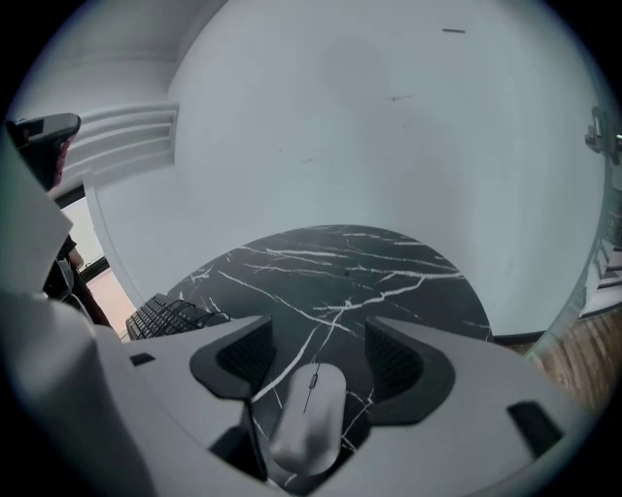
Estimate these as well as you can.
In three-dimensional space, how far apart are point x=330, y=352 and point x=185, y=285 (inches)? No need to be exact. Tell me briefly.
Somewhere around 20 inches.
Give the depth of point x=424, y=231 relative to the camera. [inches] No need to be exact. Tell me briefly.
18 inches, roughly.
camera to point x=399, y=224 distance pls
[inches] No need to be exact. Tell me briefly.
The camera is 20 inches from point x=399, y=224.
what is distance of point x=185, y=285 to the camera
[inches] No need to be exact. Tell me briefly.
Roughly 15 inches from the viewpoint.
Is point x=354, y=348 more distant from the camera than 14 inches? Return a boolean.
False
What is the distance between the camera and point x=209, y=302 (inches)? No need to be exact. Tell me briefly.
About 12 inches.
Is point x=330, y=352 farther from the camera than point x=402, y=296? Return a boolean.
False
how far apart point x=354, y=348 and point x=402, y=296
[inches] No need to be exact. Tell me briefly.
Close to 5 inches.
